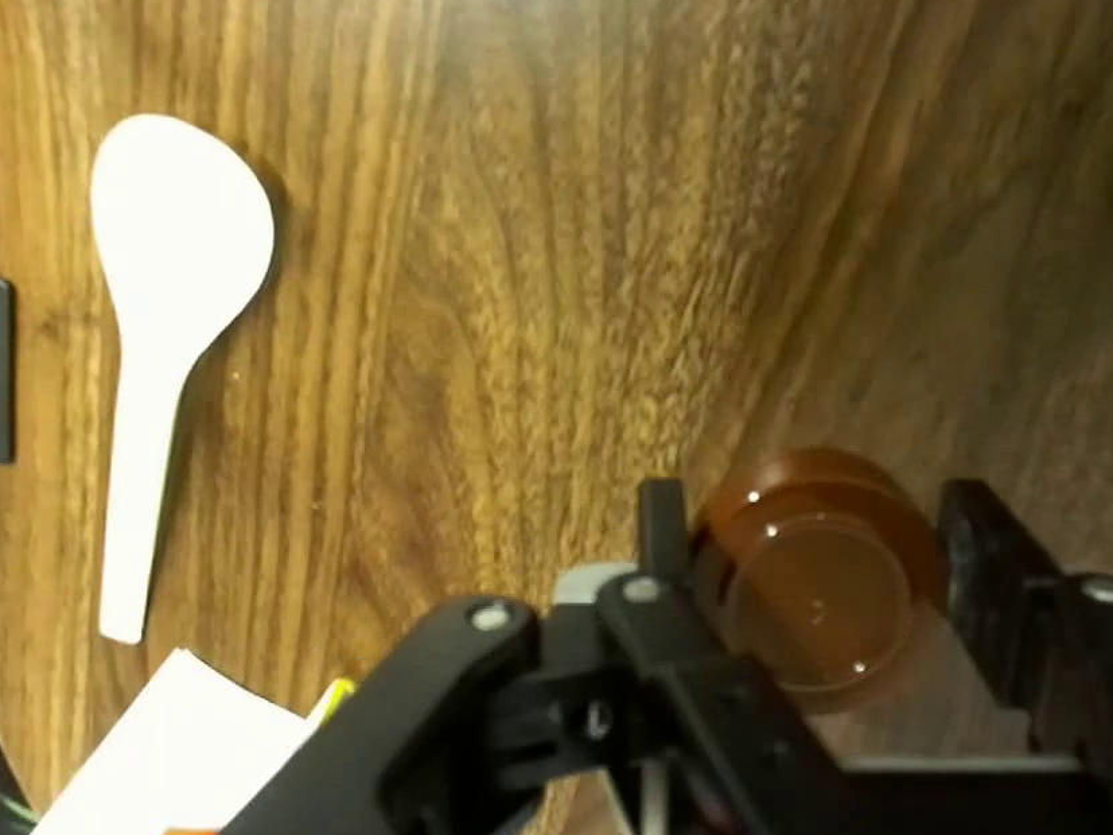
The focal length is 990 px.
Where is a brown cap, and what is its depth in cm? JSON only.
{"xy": [817, 546], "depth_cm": 16.1}
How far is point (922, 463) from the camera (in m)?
0.23
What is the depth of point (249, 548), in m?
0.25
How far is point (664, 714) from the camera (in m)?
0.10
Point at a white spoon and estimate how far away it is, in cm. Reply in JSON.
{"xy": [183, 226], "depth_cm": 20.6}
